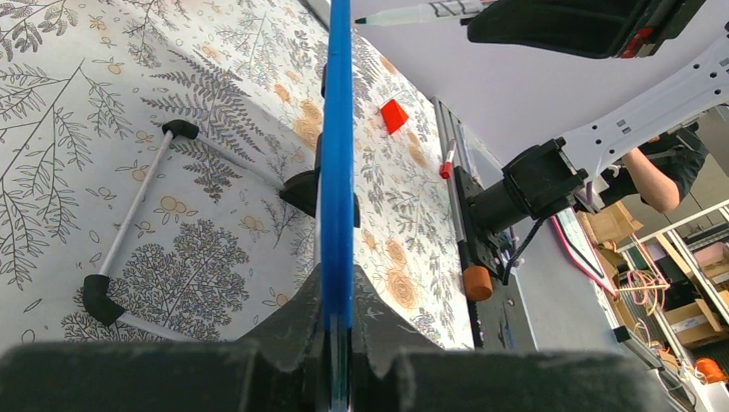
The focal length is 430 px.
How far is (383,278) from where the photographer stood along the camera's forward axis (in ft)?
1.268

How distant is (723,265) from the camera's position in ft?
12.371

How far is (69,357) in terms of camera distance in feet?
0.105

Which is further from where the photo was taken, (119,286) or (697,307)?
(697,307)

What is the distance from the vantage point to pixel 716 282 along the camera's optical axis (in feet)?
12.334

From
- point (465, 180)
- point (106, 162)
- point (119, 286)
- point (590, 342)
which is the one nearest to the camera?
point (119, 286)

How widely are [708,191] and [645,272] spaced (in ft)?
2.950

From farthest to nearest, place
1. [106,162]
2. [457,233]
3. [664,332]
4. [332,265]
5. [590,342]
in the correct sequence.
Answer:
[664,332], [590,342], [457,233], [106,162], [332,265]

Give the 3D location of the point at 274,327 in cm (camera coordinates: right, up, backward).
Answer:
(-1.8, -2.5, -8.6)

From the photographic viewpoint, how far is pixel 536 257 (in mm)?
766

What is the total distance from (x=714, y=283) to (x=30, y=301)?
4800 mm

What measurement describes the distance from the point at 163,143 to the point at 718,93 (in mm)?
546

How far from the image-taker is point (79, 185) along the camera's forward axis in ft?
0.737

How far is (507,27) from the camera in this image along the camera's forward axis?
0.245 m

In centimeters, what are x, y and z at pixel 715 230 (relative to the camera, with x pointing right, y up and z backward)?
(304.6, -21.6, -384.2)

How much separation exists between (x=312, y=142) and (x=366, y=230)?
0.103m

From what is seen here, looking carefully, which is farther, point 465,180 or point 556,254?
point 556,254

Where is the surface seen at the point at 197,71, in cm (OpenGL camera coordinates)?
(-13.9, 11.2, -35.4)

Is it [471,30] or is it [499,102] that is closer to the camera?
[471,30]

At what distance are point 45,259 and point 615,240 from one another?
3691mm

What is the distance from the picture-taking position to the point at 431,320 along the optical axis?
408mm

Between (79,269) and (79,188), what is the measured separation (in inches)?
1.91

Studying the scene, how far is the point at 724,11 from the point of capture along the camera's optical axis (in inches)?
29.10
